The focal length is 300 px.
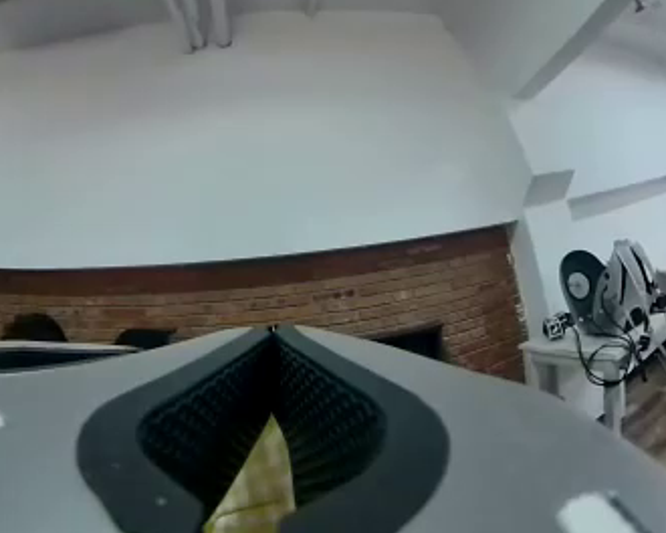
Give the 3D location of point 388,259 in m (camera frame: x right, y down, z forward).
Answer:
(0.307, -0.034, 1.729)

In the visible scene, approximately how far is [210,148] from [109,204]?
2.065 feet

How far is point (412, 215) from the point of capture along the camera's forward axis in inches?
64.60

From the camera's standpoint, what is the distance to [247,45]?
1528 millimetres

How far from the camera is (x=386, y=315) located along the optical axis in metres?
1.707

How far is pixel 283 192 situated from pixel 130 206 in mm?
815

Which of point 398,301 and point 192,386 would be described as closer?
point 192,386

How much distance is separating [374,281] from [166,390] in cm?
165.5

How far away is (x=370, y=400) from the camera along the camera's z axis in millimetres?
82

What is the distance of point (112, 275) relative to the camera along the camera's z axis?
4.653ft

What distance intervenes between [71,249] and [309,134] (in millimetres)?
1447

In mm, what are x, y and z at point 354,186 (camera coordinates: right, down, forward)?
(119, -416, 1588)

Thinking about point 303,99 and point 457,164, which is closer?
point 303,99

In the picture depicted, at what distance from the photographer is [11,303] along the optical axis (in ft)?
4.140

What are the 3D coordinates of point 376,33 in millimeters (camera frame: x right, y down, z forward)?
(370, -1590, 1732)

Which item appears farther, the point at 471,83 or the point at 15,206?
the point at 471,83

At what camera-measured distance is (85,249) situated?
1.272 metres

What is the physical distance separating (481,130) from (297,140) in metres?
1.224

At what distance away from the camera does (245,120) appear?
149.1 cm

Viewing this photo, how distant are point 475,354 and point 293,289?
1.119 meters

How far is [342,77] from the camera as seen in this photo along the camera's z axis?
5.371ft
